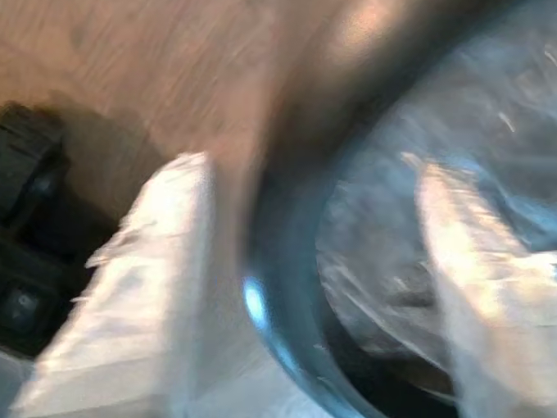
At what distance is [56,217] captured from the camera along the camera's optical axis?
55.0 cm

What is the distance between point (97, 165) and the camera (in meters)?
0.513

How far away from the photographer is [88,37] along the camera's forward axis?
0.436m

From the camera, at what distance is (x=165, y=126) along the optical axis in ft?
1.577

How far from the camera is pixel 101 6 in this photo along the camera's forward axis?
41.9 centimetres

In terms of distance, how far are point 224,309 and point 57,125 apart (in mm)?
277

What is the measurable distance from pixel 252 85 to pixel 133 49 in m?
0.103

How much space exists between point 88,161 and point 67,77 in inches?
3.38

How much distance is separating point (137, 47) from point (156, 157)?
10.7cm

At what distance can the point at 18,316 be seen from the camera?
1.106ft

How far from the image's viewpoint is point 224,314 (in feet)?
2.068

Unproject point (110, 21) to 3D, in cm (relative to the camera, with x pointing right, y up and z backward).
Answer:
(-13.7, 15.1, -42.7)

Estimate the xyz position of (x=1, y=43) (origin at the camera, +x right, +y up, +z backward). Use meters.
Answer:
(-0.237, 0.141, -0.447)

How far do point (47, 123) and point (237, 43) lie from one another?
0.183 metres

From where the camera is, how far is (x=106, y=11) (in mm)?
422

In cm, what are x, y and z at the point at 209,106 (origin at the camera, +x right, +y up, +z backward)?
(-6.2, 8.9, -46.6)

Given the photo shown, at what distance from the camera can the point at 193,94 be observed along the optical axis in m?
0.459
